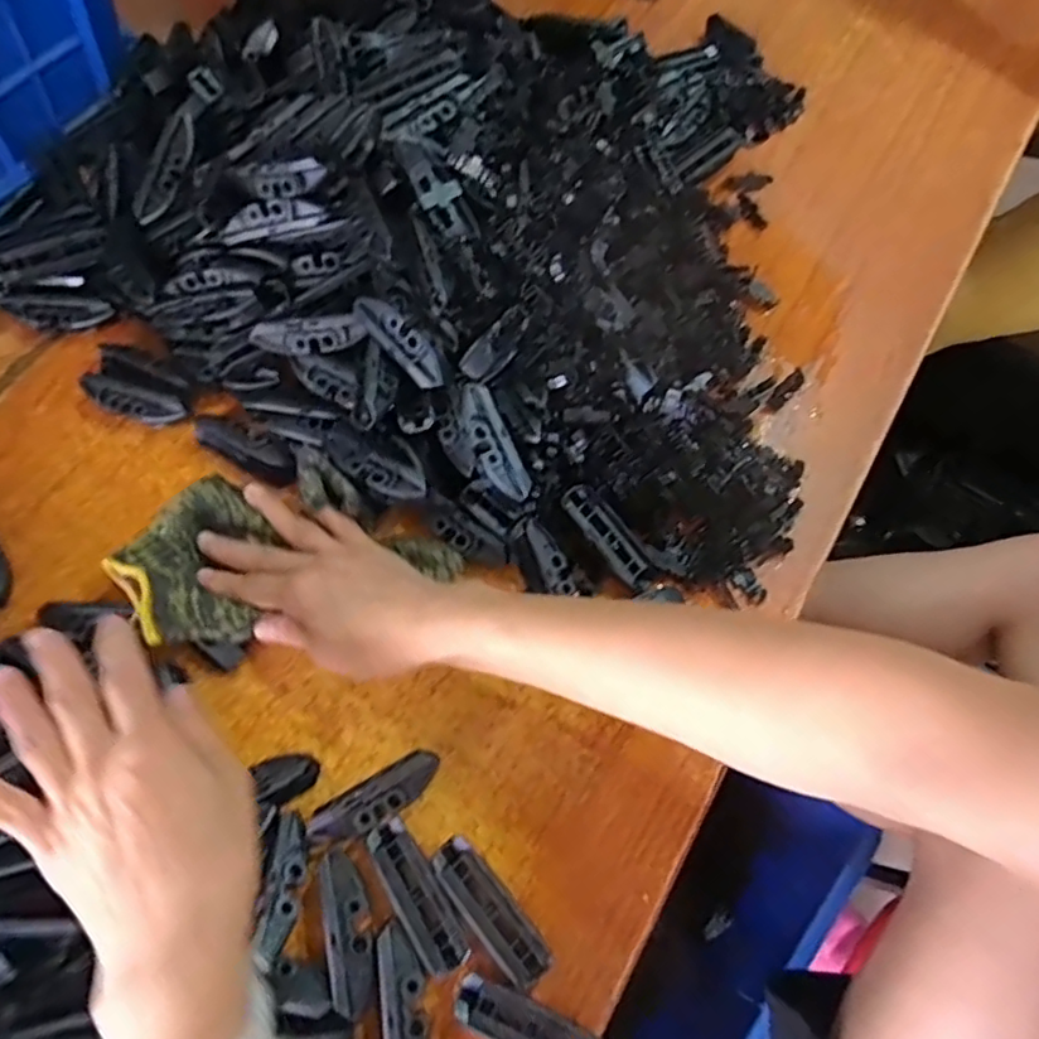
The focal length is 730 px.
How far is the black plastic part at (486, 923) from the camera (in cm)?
35.2
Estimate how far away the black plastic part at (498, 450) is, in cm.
41.1
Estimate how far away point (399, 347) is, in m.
0.413
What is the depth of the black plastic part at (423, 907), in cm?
35.2
